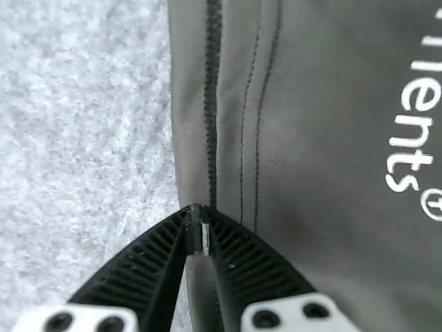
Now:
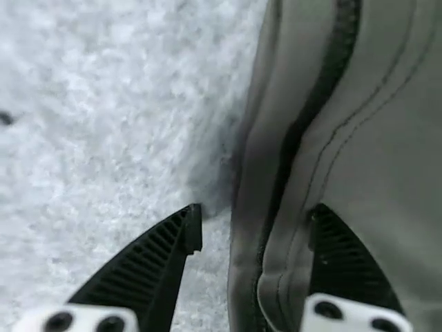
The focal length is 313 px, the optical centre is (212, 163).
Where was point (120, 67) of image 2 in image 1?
[69, 66]
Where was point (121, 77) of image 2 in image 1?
[71, 74]
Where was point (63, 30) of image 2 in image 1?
[26, 42]
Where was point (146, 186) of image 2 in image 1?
[100, 177]
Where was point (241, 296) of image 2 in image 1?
[204, 297]
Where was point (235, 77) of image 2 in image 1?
[160, 64]
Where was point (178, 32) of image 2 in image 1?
[110, 34]
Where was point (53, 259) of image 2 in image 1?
[20, 272]
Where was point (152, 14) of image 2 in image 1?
[90, 23]
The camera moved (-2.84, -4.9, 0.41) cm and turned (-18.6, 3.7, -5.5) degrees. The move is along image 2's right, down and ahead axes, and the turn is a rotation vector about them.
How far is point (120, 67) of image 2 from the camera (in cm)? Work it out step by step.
Same point in image 1: (69, 66)
Lens distortion: small
With the camera's turn undone = (69, 66) rotated by (18.6, -3.7, 5.5) degrees = (31, -88)
Disparity in y = -88 - 67 = -155 px
Pixels from centre = -88 - 163 = -251 px
Depth = (focal length * move down - pixels from centre * move ahead) / disparity = (313 * (-4.9) - (-251) * 0.41) / (-155) = (-1533.7 - (-102.91)) / (-155) = -1430.79 / (-155) = 9.2 cm
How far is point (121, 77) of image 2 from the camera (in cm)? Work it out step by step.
Same point in image 1: (71, 74)
Lens distortion: small
With the camera's turn undone = (71, 74) rotated by (18.6, -3.7, 5.5) degrees = (34, -76)
Disparity in y = -76 - 77 = -153 px
Pixels from centre = -76 - 163 = -239 px
Depth = (focal length * move down - pixels from centre * move ahead) / disparity = (313 * (-4.9) - (-239) * 0.41) / (-153) = (-1533.7 - (-97.99)) / (-153) = -1435.71 / (-153) = 9.4 cm
